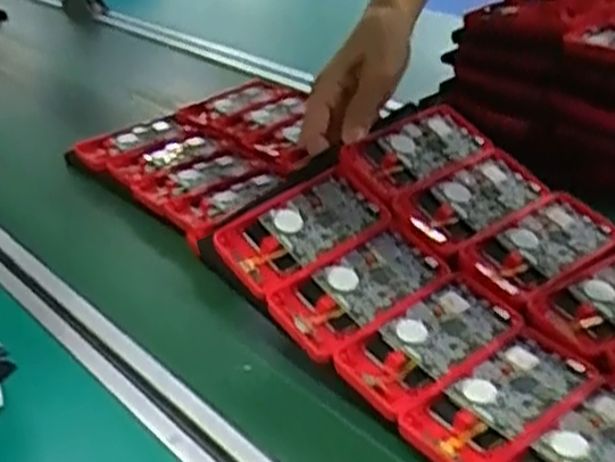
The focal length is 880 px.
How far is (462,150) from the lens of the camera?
2.424 ft

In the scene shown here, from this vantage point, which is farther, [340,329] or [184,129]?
[184,129]

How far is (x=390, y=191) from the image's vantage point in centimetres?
69.2

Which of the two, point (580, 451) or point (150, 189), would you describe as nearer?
point (580, 451)

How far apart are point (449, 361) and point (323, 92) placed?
0.279 m

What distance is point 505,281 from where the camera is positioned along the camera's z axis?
63.8cm

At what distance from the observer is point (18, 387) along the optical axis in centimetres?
63.4

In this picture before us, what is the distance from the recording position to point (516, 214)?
697mm

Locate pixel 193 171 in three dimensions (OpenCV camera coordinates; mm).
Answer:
(-122, -64, 938)

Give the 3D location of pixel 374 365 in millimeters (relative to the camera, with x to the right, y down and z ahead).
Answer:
(44, 88, 572)

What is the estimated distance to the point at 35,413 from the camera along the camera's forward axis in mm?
609

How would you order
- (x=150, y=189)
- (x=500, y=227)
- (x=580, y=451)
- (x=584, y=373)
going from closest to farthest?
(x=580, y=451)
(x=584, y=373)
(x=500, y=227)
(x=150, y=189)

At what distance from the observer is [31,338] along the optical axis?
70.4 centimetres

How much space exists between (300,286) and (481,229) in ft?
0.506

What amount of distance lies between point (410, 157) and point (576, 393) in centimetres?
25.7

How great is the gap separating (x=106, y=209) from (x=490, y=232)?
0.477 m

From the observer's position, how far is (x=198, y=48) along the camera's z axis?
1732 millimetres

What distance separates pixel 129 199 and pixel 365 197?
331 millimetres

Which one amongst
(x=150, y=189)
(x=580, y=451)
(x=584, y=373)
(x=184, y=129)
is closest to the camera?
(x=580, y=451)

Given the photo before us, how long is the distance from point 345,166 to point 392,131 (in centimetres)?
5.8

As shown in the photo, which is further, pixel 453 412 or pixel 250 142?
pixel 250 142

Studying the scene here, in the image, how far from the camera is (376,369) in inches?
22.38

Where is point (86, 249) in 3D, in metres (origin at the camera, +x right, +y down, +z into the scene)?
(-0.264, 0.022, 1.048)
